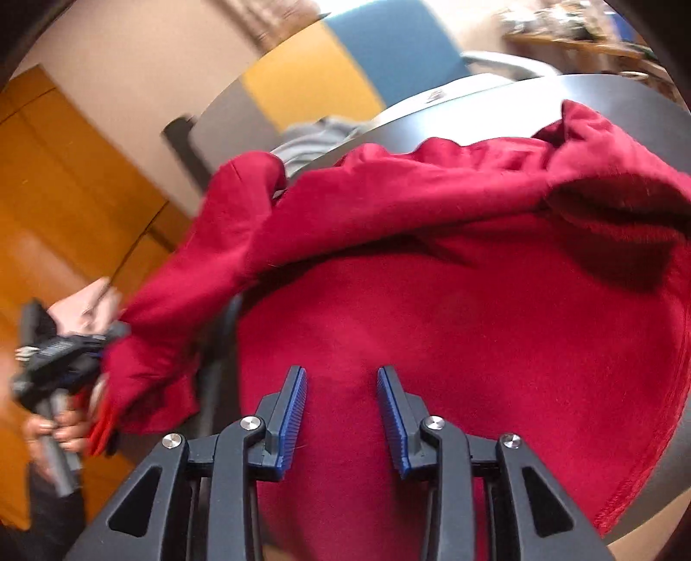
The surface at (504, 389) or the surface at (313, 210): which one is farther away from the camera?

The surface at (313, 210).

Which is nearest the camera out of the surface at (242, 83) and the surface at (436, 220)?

The surface at (436, 220).

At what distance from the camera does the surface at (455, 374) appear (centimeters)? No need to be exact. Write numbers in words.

Eleven centimetres.

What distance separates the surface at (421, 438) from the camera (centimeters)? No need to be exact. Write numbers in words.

Seven centimetres.

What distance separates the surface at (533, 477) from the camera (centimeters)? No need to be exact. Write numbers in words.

Five centimetres.

